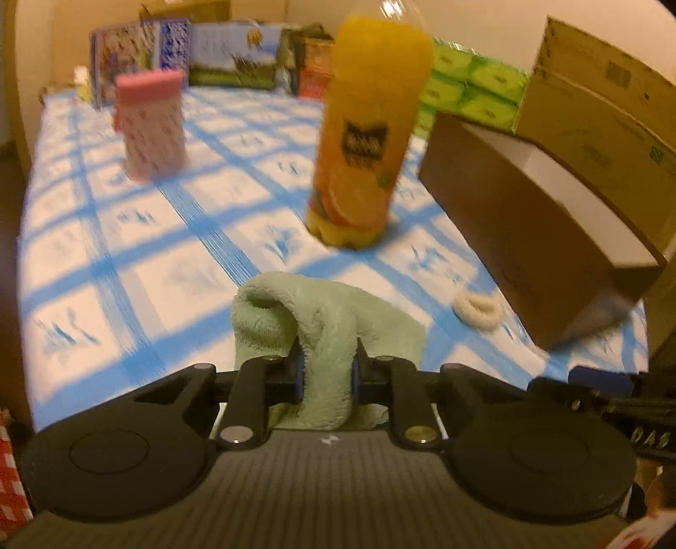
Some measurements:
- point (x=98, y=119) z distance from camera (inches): 20.4
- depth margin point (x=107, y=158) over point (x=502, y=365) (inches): 5.9
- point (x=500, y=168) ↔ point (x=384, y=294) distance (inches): 7.6
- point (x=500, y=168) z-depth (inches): 11.7
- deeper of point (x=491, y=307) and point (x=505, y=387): point (x=491, y=307)
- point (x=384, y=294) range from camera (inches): 10.9
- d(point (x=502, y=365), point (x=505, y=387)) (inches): 7.6
